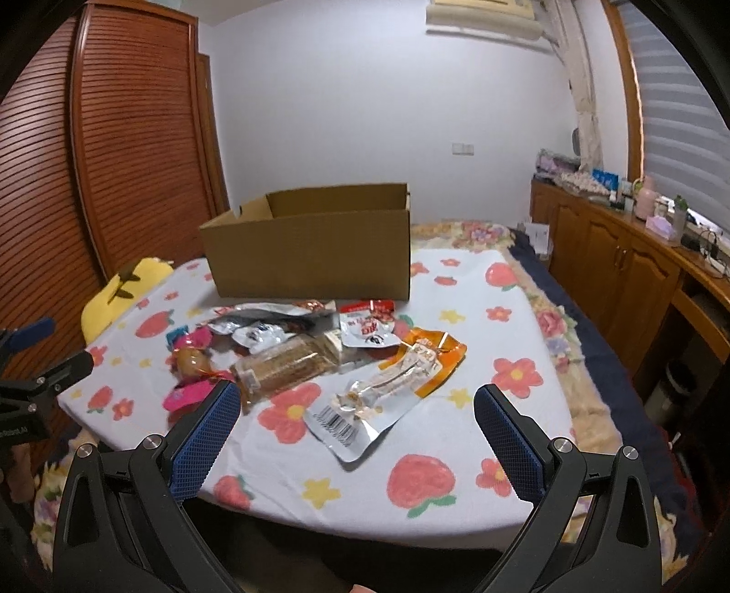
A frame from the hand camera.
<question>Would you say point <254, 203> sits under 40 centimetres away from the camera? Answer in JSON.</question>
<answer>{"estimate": false}</answer>
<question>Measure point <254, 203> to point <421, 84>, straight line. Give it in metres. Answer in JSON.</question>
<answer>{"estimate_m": 1.851}</answer>
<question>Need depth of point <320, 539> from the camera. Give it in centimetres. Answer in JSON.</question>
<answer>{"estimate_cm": 15.3}</answer>
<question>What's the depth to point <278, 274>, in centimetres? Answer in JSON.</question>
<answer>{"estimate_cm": 38.3}</answer>
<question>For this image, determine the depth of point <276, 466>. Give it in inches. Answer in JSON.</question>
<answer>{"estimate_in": 7.2}</answer>
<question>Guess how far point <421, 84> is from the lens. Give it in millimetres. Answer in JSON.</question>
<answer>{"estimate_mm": 1549}</answer>
